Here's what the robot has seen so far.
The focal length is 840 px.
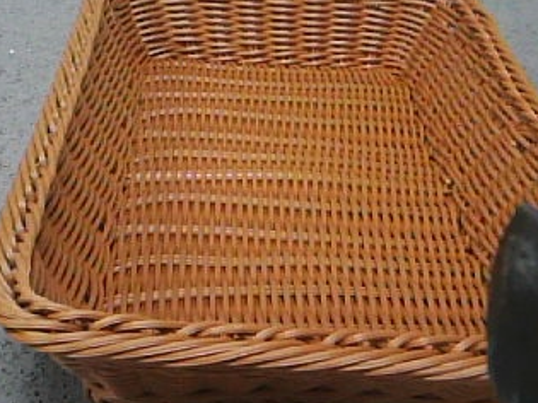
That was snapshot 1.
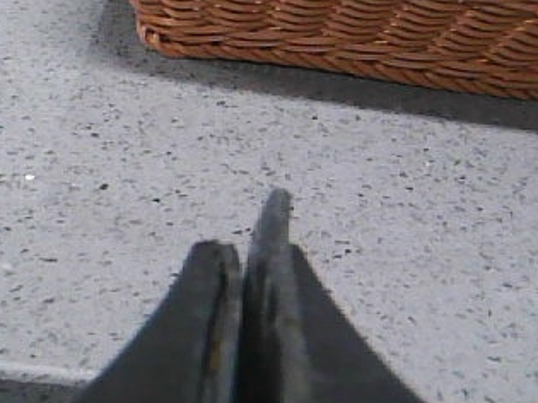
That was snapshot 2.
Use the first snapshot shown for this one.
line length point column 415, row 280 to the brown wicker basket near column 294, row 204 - 73 millimetres.
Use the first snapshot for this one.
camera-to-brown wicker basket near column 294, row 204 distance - 421 millimetres.
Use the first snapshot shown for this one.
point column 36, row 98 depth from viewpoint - 502 millimetres.
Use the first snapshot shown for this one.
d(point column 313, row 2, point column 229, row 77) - 75 millimetres.
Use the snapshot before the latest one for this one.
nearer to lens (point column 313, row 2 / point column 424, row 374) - Point column 424, row 374.
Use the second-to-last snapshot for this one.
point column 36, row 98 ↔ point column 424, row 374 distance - 322 millimetres.
